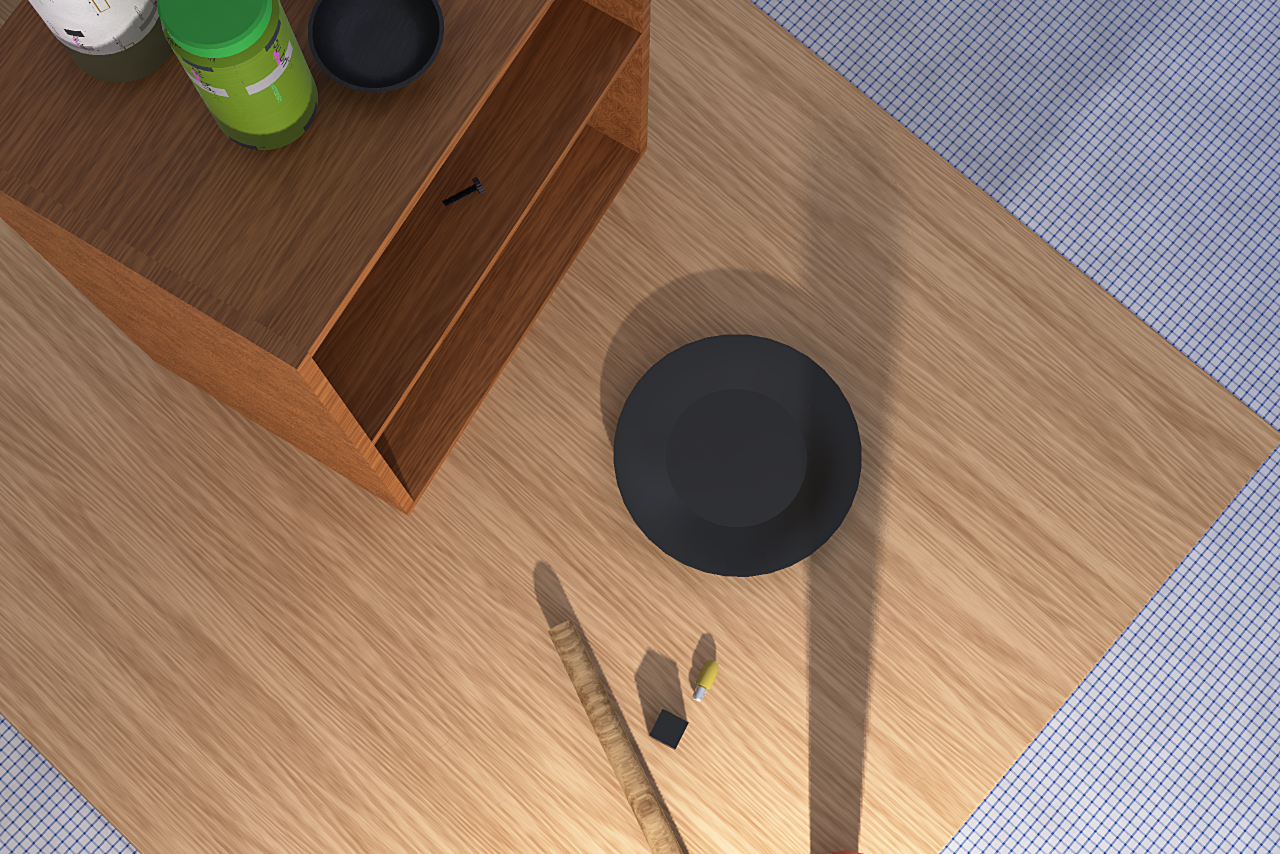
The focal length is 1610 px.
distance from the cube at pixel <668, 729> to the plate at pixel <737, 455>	0.3 m
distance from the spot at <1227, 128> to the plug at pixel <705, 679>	1.3 m
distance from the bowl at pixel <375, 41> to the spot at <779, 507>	0.7 m
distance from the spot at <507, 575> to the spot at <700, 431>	0.2 m
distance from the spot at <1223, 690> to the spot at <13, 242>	1.6 m
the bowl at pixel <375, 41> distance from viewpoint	1.1 m
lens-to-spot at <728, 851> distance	1.5 m
